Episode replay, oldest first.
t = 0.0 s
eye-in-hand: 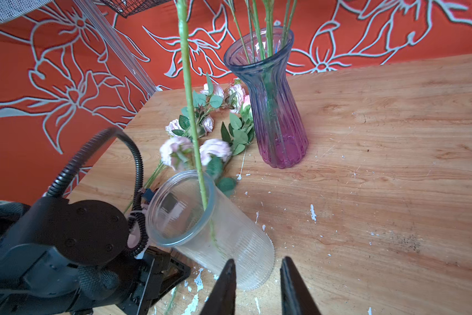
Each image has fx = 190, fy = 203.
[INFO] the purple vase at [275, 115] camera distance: 12.0 inches
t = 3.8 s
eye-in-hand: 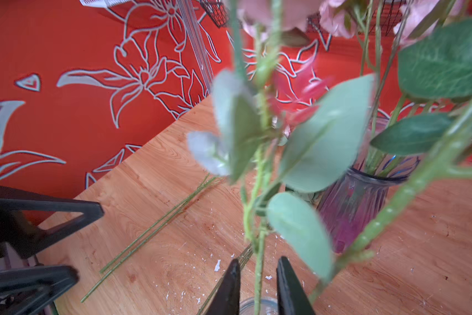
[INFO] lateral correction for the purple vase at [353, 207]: 5.3 inches to the right
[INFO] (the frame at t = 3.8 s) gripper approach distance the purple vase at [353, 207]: 5.5 inches
